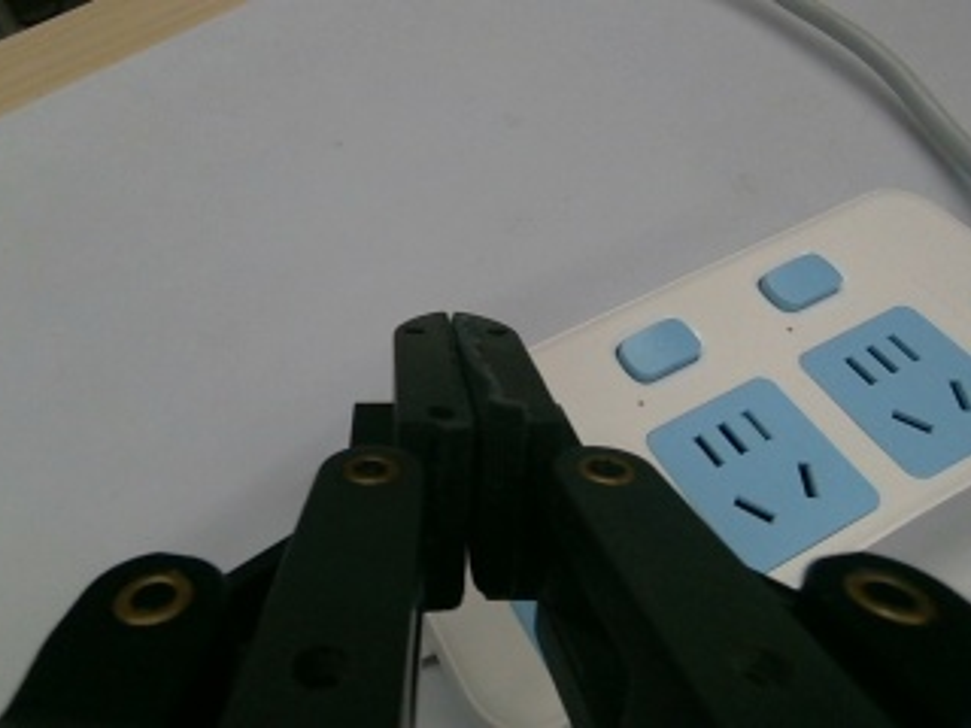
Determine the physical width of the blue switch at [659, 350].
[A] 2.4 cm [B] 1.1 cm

B

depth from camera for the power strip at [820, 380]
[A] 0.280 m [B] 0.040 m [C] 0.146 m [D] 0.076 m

C

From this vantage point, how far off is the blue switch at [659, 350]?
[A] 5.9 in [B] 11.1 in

A

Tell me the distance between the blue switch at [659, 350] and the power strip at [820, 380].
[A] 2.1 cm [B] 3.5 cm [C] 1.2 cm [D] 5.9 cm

B

